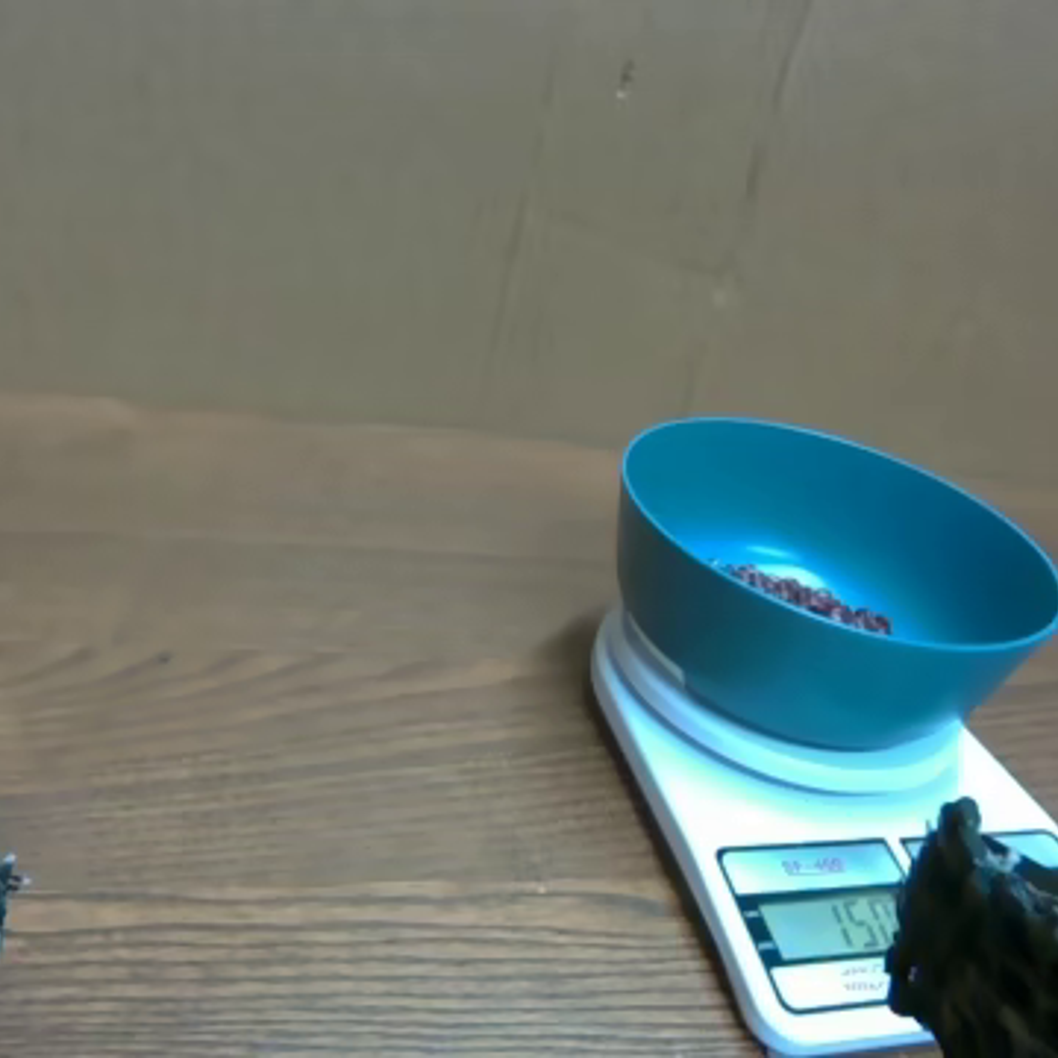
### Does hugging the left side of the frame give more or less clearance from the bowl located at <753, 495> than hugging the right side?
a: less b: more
b

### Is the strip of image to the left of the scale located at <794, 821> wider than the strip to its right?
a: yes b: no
a

